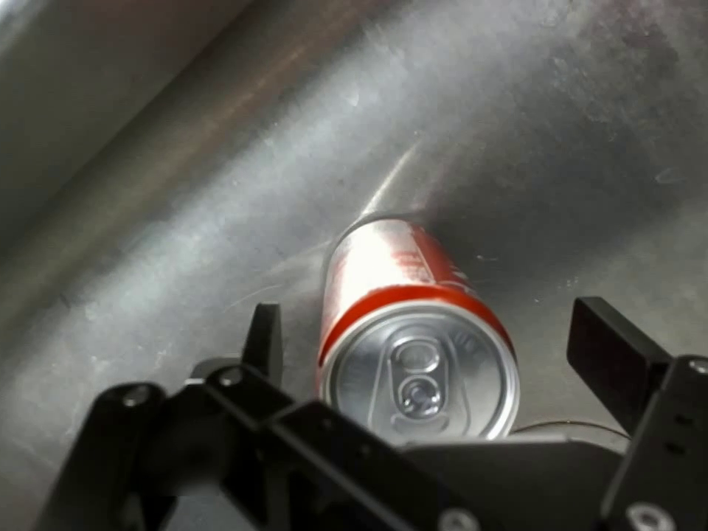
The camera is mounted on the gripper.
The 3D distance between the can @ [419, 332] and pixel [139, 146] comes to 146 mm.
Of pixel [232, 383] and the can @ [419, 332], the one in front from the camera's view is pixel [232, 383].
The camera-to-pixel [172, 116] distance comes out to 216 mm.
